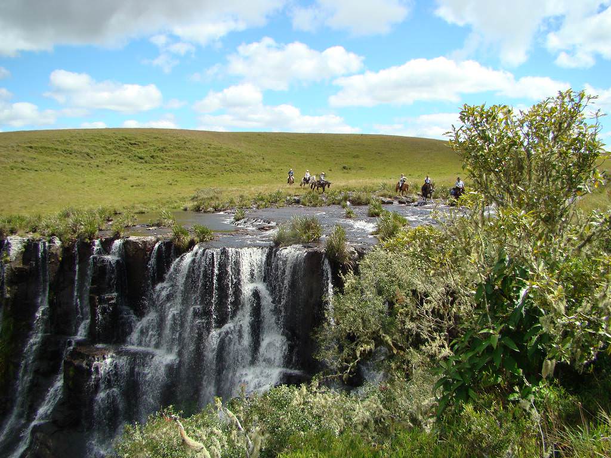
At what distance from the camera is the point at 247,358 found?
16.1 m

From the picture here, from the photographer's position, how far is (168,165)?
205 ft

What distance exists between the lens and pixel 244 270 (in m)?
17.2

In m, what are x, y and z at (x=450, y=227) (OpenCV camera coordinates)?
(2.54, -0.03, 7.05)

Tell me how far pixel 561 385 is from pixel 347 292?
7744 millimetres

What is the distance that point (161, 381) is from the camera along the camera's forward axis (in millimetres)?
16484

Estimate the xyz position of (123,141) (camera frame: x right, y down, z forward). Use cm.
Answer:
(-3229, -1564, 7181)

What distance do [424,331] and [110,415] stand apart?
1377cm

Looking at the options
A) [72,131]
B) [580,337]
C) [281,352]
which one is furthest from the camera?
[72,131]

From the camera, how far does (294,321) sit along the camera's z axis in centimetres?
1622

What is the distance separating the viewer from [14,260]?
21.2 m

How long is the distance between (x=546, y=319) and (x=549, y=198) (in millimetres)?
2249

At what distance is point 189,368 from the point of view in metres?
16.5

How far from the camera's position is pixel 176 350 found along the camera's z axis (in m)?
17.2

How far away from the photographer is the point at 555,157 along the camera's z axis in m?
5.97

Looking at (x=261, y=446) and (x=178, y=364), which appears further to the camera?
(x=178, y=364)

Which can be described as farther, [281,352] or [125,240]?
[125,240]

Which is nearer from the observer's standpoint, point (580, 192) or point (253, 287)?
point (580, 192)

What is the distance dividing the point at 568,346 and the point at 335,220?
20337mm

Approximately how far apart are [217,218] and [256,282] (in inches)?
500

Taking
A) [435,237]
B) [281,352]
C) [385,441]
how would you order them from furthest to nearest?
1. [281,352]
2. [435,237]
3. [385,441]

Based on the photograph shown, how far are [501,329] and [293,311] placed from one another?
37.1 feet

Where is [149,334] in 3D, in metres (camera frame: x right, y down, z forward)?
(-7.01, 4.76, 18.16)
